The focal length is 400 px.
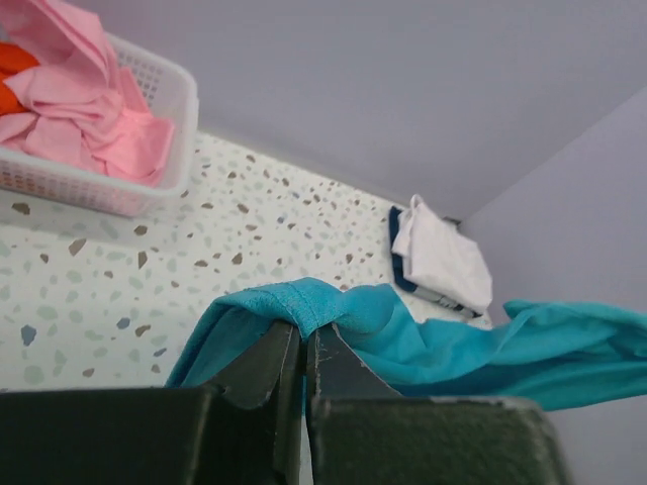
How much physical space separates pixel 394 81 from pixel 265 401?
729mm

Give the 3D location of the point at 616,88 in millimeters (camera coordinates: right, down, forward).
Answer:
(573, -315, 780)

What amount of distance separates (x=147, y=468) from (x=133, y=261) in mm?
529

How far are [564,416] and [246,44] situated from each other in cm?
90.5

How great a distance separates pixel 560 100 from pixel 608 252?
1.050 ft

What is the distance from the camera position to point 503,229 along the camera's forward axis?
3.258 ft

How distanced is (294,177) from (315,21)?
280 millimetres

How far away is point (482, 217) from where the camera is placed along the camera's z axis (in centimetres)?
105.5

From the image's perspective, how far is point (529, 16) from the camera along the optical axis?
0.635 m

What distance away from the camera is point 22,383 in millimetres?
375

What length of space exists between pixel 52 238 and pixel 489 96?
758 millimetres

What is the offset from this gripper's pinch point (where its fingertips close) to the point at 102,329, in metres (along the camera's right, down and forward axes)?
(-0.247, 0.070, 0.290)

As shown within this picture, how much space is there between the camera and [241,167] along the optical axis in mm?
707

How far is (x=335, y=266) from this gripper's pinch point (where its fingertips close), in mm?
561

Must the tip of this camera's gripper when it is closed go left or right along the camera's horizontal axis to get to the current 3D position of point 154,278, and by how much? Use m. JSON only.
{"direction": "left", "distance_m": 0.218}

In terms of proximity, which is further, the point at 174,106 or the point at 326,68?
the point at 326,68

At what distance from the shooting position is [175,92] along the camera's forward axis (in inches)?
23.13

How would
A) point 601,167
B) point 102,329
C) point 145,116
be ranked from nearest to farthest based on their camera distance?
point 102,329 → point 145,116 → point 601,167

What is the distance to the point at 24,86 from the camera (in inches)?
18.15

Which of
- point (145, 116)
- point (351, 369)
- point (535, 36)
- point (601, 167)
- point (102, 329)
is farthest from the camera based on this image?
point (601, 167)

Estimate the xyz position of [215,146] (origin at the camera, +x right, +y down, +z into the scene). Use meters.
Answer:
(-0.203, -0.177, 0.699)

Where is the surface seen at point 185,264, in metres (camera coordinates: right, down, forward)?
(-0.199, 0.025, 0.542)

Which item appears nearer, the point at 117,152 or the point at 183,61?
the point at 117,152

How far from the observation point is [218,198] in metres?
0.639

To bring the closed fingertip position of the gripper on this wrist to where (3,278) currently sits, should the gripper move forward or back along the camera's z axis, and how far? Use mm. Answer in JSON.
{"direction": "forward", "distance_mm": 263}

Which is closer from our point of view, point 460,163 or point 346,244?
point 346,244

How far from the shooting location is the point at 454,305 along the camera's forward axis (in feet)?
2.700
